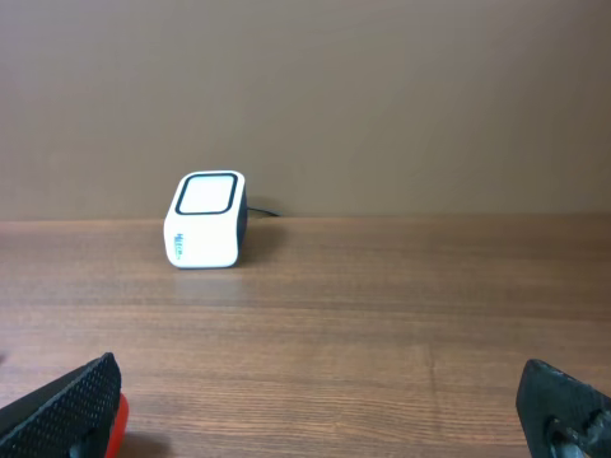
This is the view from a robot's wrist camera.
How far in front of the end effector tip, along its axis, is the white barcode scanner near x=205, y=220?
38.0 centimeters
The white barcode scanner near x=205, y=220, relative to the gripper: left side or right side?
left
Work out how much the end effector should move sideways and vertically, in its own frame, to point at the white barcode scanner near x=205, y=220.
left 13.9 centimeters, down 12.6 centimeters
